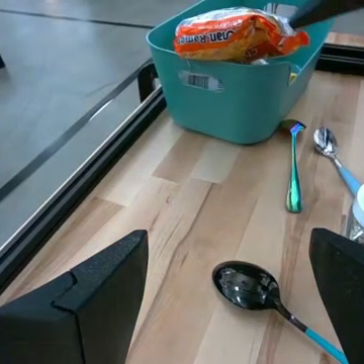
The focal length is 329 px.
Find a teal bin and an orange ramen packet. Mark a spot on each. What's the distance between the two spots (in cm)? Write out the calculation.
Teal bin: at (229, 75), depth ≈ 35.1 cm
Orange ramen packet: at (238, 36), depth ≈ 30.7 cm
Difference across the image ≈ 2.2 cm
Depth difference = 35.1 - 30.7 = 4.4 cm
Total distance = √(difference across the image² + depth difference²) = √(2.2² + 4.4²) = 4.9 cm
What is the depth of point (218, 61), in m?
0.342
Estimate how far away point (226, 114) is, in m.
0.395
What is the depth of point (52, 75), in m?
2.492
